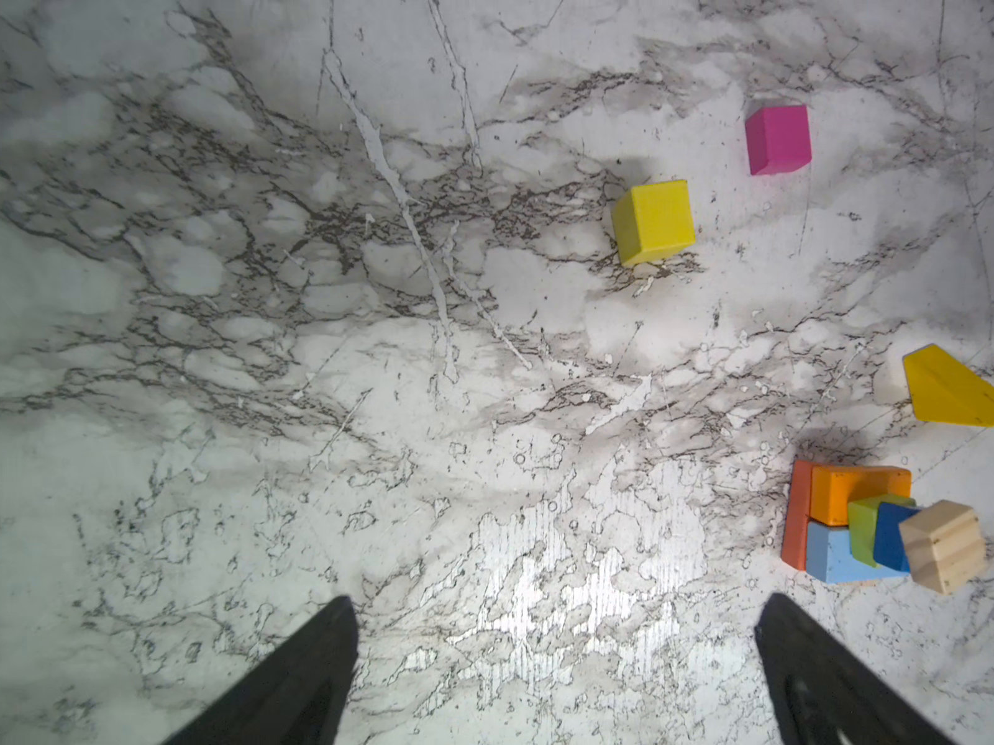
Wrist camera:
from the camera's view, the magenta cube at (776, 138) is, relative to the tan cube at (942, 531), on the left.
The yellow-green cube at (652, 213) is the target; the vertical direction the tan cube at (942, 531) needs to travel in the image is up.
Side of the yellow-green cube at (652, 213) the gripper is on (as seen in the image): left
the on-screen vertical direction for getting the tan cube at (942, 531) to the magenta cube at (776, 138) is up
